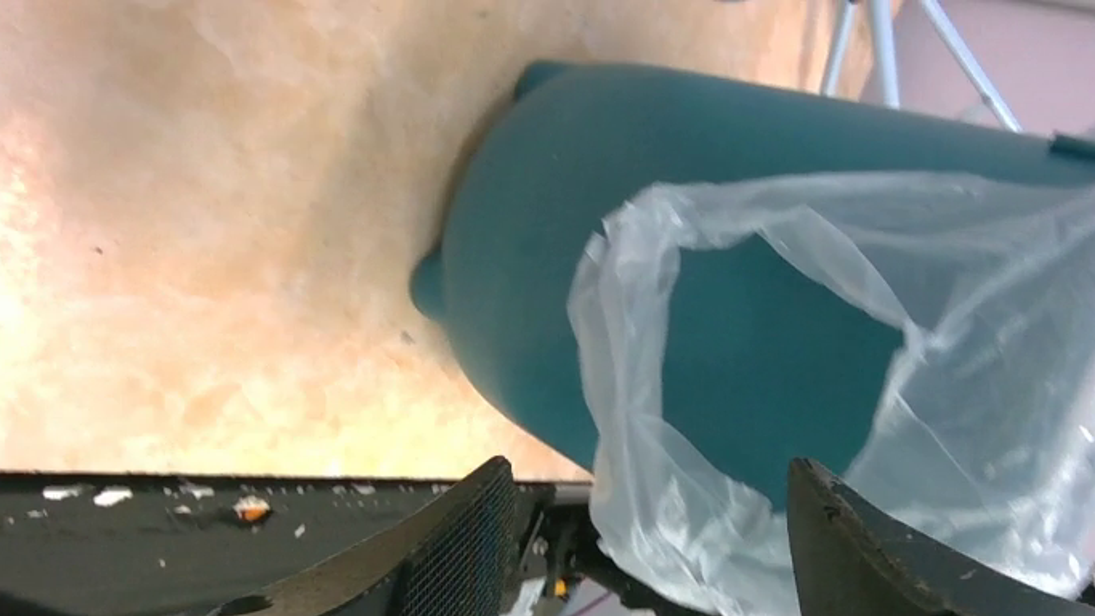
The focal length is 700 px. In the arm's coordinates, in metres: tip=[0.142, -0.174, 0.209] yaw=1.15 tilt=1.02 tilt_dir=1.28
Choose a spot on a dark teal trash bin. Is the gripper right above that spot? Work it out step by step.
Dark teal trash bin: at (608, 129)
Going straight down, the gripper lands at: (136, 220)
Offset right in the picture ≈ 0.148 m
Offset up in the picture ≈ -0.004 m
Picture right, in the arm's axes = (cos(yaw), sin(yaw)) = (cos(1.15), sin(1.15)) = (0.408, 0.913)
Picture up, in the arm's axes = (-sin(yaw), cos(yaw)) = (-0.913, 0.408)
Move = offset right × picture right + offset up × picture up = 0.148 × (0.408, 0.913) + (-0.004) × (-0.913, 0.408) = (0.064, 0.133) m
Target = tip + move = (0.142, -0.174) + (0.064, 0.133) = (0.206, -0.041) m
Distance to move = √(0.064² + 0.133²) = 0.148 m
Lined up (within 0.02 m)? 0.148 ≥ 0.02, so no
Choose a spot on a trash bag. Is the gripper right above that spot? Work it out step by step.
Trash bag: at (1015, 271)
Going straight down, the gripper lands at: (136, 220)
Offset right in the picture ≈ 0.115 m
Offset up in the picture ≈ 0.005 m, after correcting for the viewing angle (in raw pixels, the point is below the landing spot)
Picture right, in the arm's axes = (cos(yaw), sin(yaw)) = (cos(1.15), sin(1.15)) = (0.408, 0.913)
Picture up, in the arm's axes = (-sin(yaw), cos(yaw)) = (-0.913, 0.408)
Move = offset right × picture right + offset up × picture up = 0.115 × (0.408, 0.913) + 0.005 × (-0.913, 0.408) = (0.042, 0.107) m
Target = tip + move = (0.142, -0.174) + (0.042, 0.107) = (0.184, -0.067) m
Distance to move = √(0.042² + 0.107²) = 0.115 m
Lined up (within 0.02 m)? 0.115 ≥ 0.02, so no
